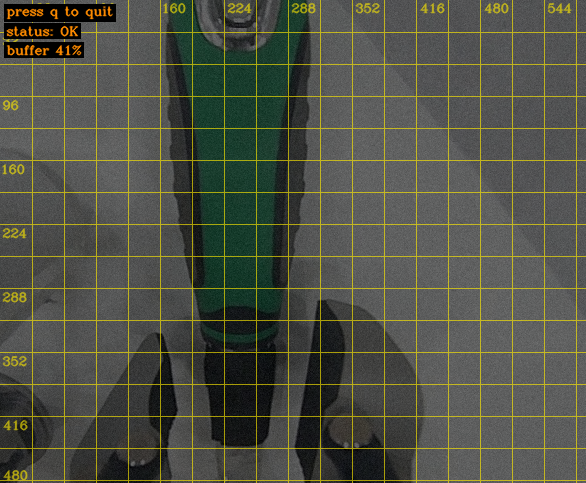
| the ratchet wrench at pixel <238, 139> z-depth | 8.7 centimetres |
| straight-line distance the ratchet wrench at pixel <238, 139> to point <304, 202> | 3.5 centimetres |
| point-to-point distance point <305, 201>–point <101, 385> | 8.9 centimetres |
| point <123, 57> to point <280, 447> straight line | 12.8 centimetres |
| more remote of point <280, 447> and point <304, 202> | point <280, 447> |
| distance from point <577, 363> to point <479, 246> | 5.7 centimetres |
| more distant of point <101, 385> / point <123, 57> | point <101, 385> |
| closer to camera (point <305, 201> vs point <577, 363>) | point <305, 201> |
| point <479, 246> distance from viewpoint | 12.5 centimetres |
